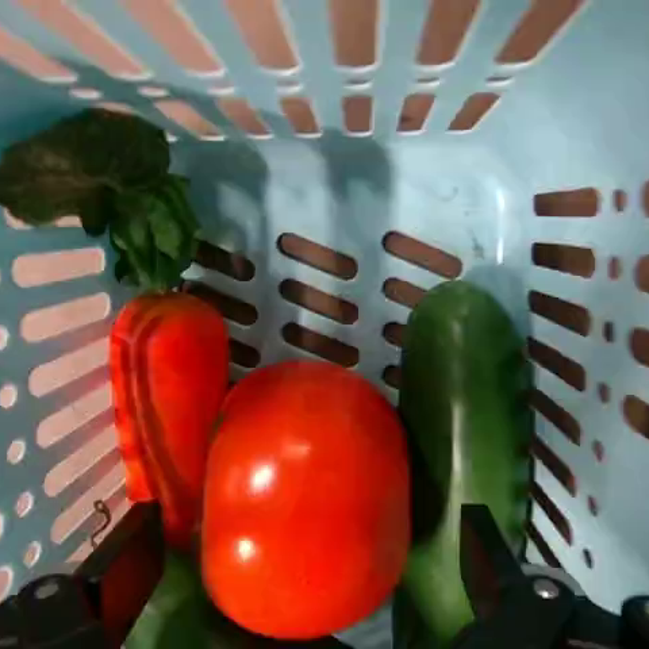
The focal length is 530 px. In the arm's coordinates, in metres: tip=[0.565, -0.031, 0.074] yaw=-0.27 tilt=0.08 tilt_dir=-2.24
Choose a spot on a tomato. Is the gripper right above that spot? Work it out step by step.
Tomato: at (304, 527)
Spot straight below the gripper: (315, 510)
Gap right in the image ≈ -0.002 m
Gap up in the image ≈ 0.000 m
Image right, in the arm's axes = (cos(yaw), sin(yaw)) = (cos(-0.27), sin(-0.27)) = (0.964, -0.267)
Image up, in the arm's axes = (-sin(yaw), cos(yaw)) = (0.267, 0.964)
Move = gap right × image right + gap up × image up = -0.002 × (0.964, -0.267) + 0.000 × (0.267, 0.964) = (-0.002, 0.001) m
New position = tip + move = (0.565, -0.031) + (-0.002, 0.001) = (0.563, -0.030) m
Length of the move = √((-0.002)² + 0.001²) = 0.002 m
Lined up (within 0.02 m)? 0.002 < 0.02, so yes
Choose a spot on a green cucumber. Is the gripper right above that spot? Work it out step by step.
Green cucumber: at (467, 372)
Spot straight below the gripper: (315, 510)
Gap right in the image ≈ 0.049 m
Gap up in the image ≈ 0.034 m
Image right, in the arm's axes = (cos(yaw), sin(yaw)) = (cos(-0.27), sin(-0.27)) = (0.964, -0.267)
Image up, in the arm's axes = (-sin(yaw), cos(yaw)) = (0.267, 0.964)
Move = gap right × image right + gap up × image up = 0.049 × (0.964, -0.267) + 0.034 × (0.267, 0.964) = (0.056, 0.020) m
New position = tip + move = (0.565, -0.031) + (0.056, 0.020) = (0.621, -0.011) m
Length of the move = √(0.056² + 0.020²) = 0.059 m
Lined up (within 0.02 m)? 0.059 ≥ 0.02, so no
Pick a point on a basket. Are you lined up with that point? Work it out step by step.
Basket: at (563, 154)
Spot straight below the gripper: (315, 510)
Gap right in the image ≈ 0.064 m
Gap up in the image ≈ 0.100 m
Image right, in the arm's axes = (cos(yaw), sin(yaw)) = (cos(-0.27), sin(-0.27)) = (0.964, -0.267)
Image up, in the arm's axes = (-sin(yaw), cos(yaw)) = (0.267, 0.964)
Move = gap right × image right + gap up × image up = 0.064 × (0.964, -0.267) + 0.100 × (0.267, 0.964) = (0.088, 0.079) m
New position = tip + move = (0.565, -0.031) + (0.088, 0.079) = (0.653, 0.048) m
Length of the move = √(0.088² + 0.079²) = 0.118 m
Lined up (within 0.02 m)? 0.118 ≥ 0.02, so no
